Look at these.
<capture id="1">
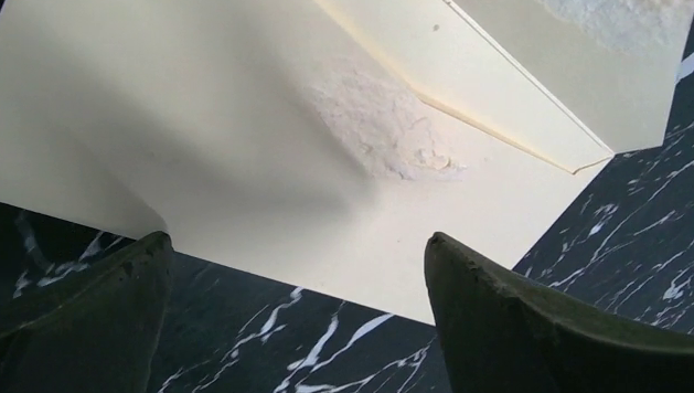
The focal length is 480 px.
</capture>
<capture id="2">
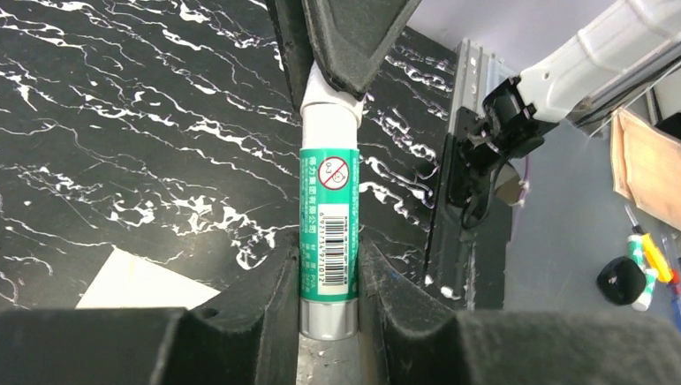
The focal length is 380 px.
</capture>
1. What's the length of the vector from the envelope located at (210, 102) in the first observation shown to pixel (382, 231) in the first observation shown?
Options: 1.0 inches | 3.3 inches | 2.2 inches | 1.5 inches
3.3 inches
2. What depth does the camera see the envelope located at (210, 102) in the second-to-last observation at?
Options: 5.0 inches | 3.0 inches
5.0 inches
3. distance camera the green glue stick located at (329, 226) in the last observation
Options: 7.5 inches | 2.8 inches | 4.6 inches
4.6 inches
